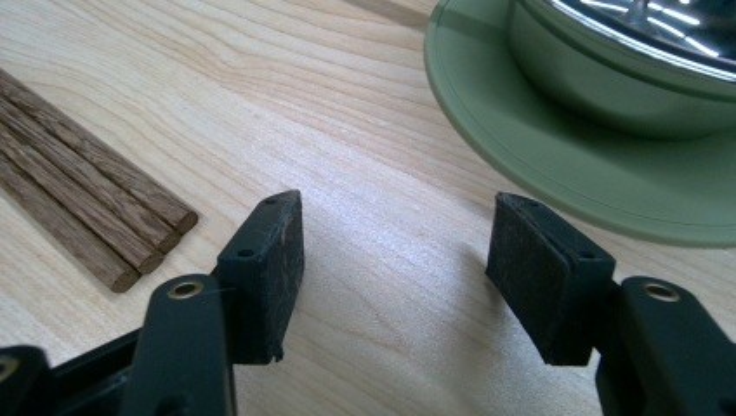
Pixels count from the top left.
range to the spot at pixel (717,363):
4.9cm
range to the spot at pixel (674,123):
11.3cm
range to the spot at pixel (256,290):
6.5cm
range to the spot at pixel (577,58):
10.6cm
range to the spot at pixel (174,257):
10.8cm
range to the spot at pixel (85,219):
11.0cm
